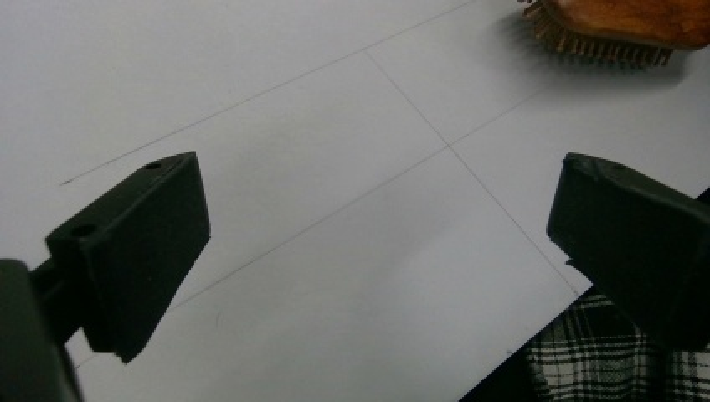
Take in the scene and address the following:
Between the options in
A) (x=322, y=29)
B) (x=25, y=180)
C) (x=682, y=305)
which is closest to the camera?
(x=682, y=305)

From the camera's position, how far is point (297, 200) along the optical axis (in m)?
0.197

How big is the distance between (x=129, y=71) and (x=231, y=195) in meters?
0.113

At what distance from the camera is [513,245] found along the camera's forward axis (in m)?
0.194

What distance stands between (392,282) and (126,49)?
225 millimetres

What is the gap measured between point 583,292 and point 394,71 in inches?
6.78

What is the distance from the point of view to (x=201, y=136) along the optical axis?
21.0 cm

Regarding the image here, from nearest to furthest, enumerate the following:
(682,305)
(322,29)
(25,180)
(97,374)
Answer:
(682,305) < (97,374) < (25,180) < (322,29)

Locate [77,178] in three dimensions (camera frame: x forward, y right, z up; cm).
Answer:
(19.3, -14.8, 1.2)

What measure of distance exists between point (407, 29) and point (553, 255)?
18.1cm

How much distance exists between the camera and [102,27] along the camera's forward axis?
241 mm

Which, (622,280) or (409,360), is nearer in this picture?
(622,280)

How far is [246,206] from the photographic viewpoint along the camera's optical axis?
0.634ft

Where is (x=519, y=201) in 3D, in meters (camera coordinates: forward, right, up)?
(0.206, 0.095, -0.001)

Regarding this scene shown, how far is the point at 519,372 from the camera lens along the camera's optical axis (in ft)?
0.563

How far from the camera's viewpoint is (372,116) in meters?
0.225

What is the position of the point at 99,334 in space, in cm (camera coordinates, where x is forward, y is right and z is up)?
(6.2, -4.4, -2.3)

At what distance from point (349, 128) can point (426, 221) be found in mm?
73

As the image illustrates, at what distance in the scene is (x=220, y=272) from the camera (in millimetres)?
177

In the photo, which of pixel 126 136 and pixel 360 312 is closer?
pixel 360 312

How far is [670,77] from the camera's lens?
257 millimetres

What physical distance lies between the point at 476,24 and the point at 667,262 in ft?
0.828
